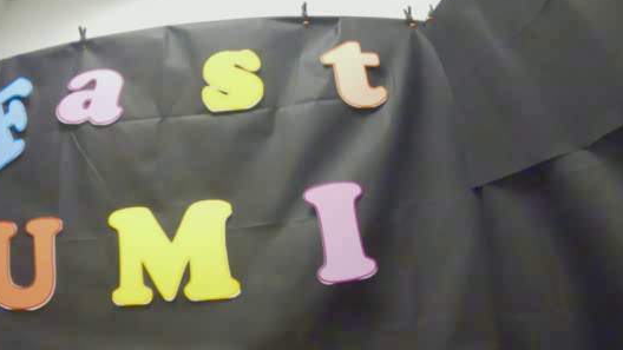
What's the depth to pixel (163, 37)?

120.5 cm

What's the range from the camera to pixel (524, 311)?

78.9 cm

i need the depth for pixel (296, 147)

110.3 cm

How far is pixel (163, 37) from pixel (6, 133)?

66.3 cm

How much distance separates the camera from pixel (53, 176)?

94.4 cm

